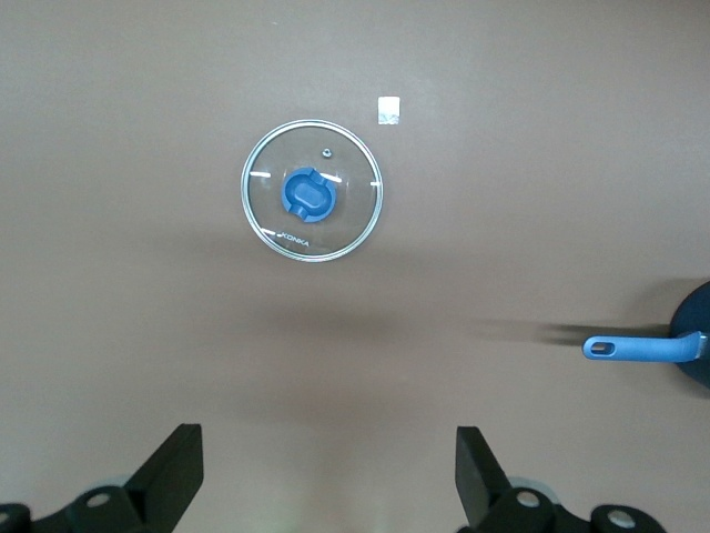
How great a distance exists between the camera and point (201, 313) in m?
0.57

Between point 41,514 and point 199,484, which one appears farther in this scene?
point 41,514

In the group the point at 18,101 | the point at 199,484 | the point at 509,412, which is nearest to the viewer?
the point at 199,484

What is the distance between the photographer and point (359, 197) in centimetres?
53.4

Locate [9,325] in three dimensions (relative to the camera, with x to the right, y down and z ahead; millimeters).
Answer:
(-462, 72, 564)

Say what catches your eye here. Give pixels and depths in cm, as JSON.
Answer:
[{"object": "small white tag", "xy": [388, 108], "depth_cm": 51.1}, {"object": "lid", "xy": [312, 190], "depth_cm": 47.8}]

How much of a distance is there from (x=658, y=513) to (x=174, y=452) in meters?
0.81

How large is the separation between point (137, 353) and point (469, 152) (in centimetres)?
50.9

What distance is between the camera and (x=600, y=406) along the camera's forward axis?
0.62m

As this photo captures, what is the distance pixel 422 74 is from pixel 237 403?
0.49m

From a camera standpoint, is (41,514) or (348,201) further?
(41,514)

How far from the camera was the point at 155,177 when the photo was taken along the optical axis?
523mm

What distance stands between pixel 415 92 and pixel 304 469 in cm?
53.7

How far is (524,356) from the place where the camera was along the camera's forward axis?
59.5 centimetres

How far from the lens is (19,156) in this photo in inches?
20.19

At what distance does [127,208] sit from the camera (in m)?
0.53

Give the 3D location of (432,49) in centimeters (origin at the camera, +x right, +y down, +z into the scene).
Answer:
(8.5, -25.7, 49.6)

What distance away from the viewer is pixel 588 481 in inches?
25.49
